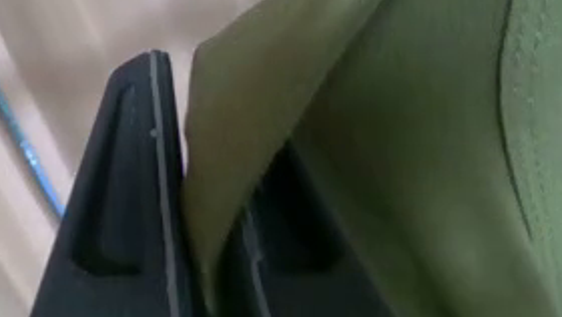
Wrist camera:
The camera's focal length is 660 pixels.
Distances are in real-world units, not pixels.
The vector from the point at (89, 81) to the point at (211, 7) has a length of 5.8 inches.
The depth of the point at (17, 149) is 24.8 inches.
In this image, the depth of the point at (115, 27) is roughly 24.7 inches.
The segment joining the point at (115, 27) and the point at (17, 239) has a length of 11.9 inches.
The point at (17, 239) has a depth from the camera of 29.6 inches.
